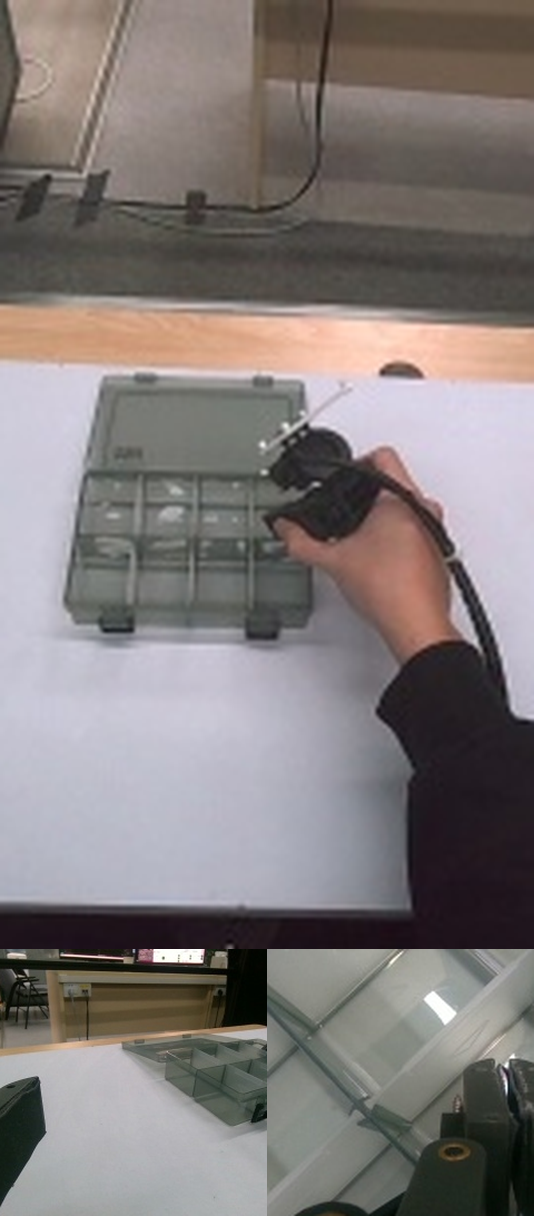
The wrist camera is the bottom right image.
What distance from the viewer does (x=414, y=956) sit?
14.2 cm

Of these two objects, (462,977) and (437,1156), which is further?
(462,977)

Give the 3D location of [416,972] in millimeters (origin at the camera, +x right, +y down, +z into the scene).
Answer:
(6, -39, 140)

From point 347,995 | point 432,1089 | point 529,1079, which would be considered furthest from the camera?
point 347,995

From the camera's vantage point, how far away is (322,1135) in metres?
0.135

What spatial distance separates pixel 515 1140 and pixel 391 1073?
0.062 m

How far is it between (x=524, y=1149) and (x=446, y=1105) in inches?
2.05

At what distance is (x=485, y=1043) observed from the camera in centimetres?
12.3

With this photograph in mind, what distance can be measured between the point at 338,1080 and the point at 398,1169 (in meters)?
0.036

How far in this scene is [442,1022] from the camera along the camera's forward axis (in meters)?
0.135

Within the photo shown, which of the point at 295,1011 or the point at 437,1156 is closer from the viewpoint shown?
the point at 437,1156

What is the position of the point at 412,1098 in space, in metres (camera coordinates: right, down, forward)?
(0.004, 0.005, 0.110)

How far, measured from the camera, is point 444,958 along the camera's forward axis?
13.9 centimetres

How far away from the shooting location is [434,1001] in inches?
5.39

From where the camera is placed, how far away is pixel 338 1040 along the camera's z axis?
141 mm

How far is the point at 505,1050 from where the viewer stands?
0.127 meters

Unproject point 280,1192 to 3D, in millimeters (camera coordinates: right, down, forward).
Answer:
(-27, 25, 92)

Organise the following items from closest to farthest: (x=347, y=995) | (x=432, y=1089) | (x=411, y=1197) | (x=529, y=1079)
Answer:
(x=411, y=1197) → (x=529, y=1079) → (x=432, y=1089) → (x=347, y=995)

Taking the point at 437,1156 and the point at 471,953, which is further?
the point at 471,953

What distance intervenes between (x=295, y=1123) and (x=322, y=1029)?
0.033 m

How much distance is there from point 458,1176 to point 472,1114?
0.019m

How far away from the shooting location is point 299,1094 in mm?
140
